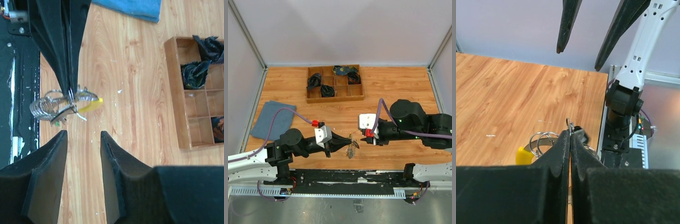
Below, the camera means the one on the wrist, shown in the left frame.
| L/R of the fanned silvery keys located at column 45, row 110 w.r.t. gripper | left |
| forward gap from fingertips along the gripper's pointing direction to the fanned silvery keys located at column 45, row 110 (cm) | 6.0 |
